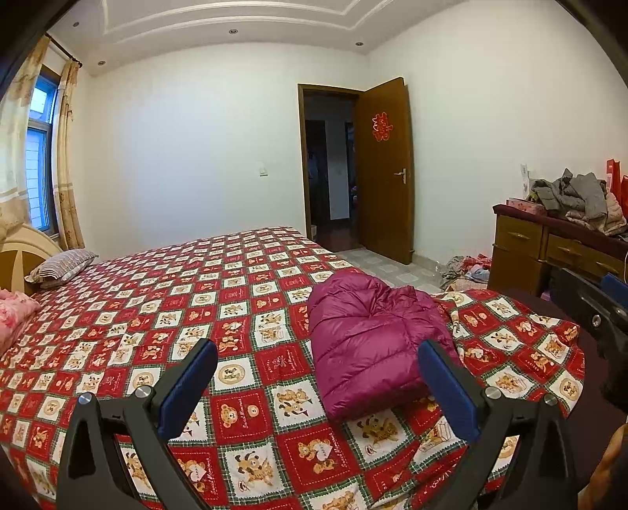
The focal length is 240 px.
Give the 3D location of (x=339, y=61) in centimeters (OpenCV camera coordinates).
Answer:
(26.0, -241.0, 203.8)

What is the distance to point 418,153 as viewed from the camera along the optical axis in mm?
1891

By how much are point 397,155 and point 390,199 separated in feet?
1.544

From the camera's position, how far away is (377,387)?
0.263 meters

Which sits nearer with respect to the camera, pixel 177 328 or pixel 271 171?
pixel 177 328

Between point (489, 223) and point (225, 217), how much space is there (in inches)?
88.52

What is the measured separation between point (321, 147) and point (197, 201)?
2.302 m

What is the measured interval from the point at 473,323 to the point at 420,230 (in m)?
1.883

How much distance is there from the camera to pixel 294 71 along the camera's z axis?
1.924 meters

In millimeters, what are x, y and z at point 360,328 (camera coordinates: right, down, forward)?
(66, 90, 356)

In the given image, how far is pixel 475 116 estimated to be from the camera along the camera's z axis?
4.014 feet

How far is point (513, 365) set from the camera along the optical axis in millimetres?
288

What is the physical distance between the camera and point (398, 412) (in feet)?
0.936

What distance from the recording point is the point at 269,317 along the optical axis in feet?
1.811

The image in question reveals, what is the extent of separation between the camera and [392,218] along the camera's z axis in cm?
238.0

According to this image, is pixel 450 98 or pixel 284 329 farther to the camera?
pixel 450 98

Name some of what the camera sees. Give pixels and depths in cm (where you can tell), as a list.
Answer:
- magenta puffer jacket (369, 345): 31.8 cm
- striped pillow (63, 267)

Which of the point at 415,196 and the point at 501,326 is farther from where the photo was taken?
the point at 415,196
